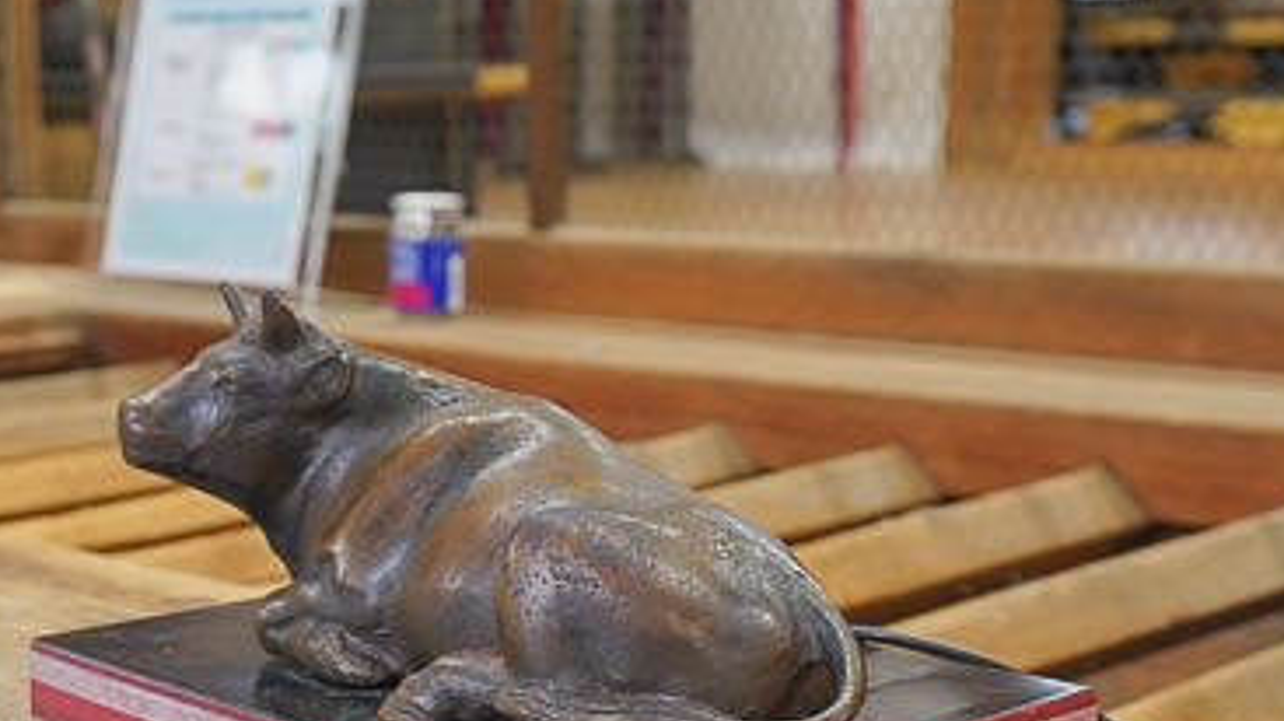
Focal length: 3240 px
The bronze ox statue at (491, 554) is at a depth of 93.4 cm.
